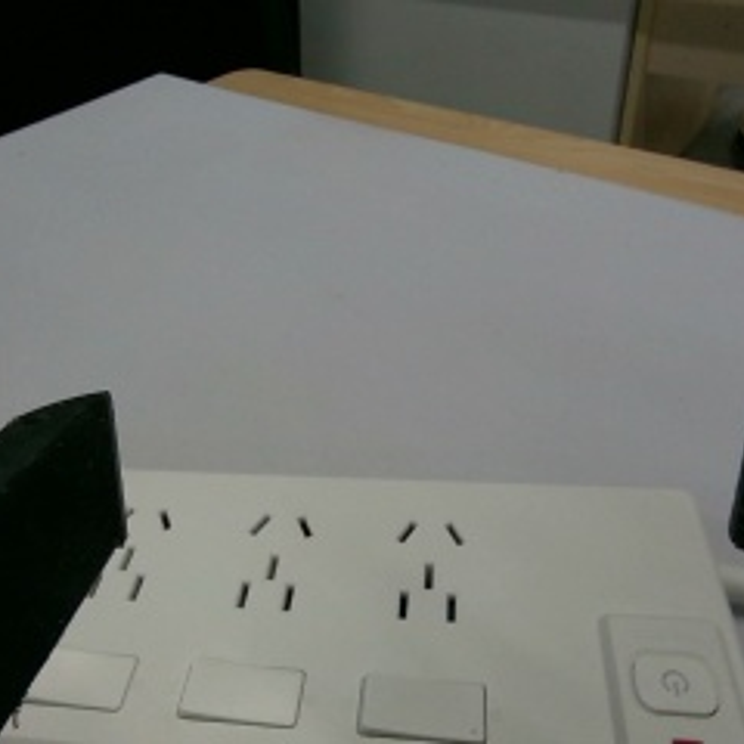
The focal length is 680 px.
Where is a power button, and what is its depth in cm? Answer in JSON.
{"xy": [671, 674], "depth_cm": 15.6}
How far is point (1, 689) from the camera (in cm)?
6.9
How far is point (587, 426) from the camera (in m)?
0.249
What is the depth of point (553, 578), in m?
0.179
